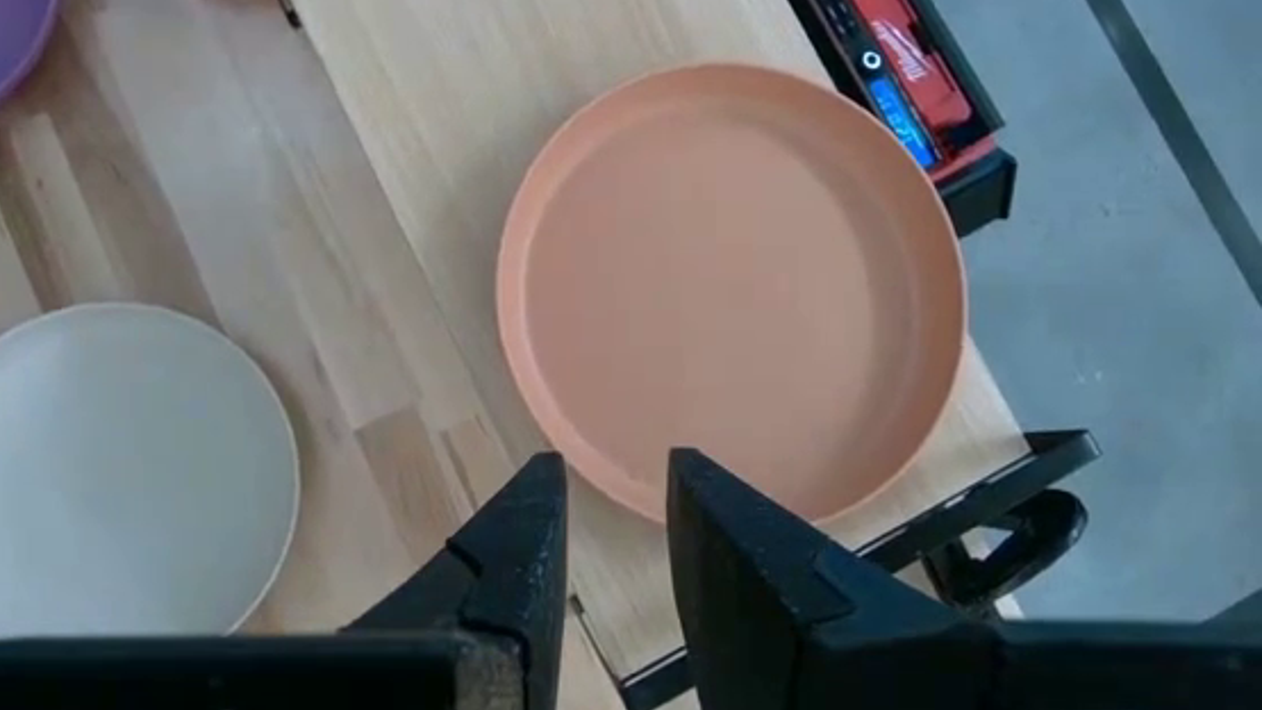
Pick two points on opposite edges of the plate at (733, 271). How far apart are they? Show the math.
Physical span ≈ 18.5 cm
Edge pixels: (499, 293), (962, 293)
Apparent span = 962 - 499 = 463 px
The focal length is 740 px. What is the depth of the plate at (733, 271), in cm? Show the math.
Depth = focal length * physical span / apparent span = 740 * 18.5 / 463 = 29.6 cm
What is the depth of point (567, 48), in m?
0.312
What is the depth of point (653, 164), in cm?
30.9
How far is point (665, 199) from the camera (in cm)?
30.8
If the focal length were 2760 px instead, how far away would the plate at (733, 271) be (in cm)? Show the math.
Depth = focal length * physical span / apparent span = 2760 * 18.5 / 463 = 110.3 cm
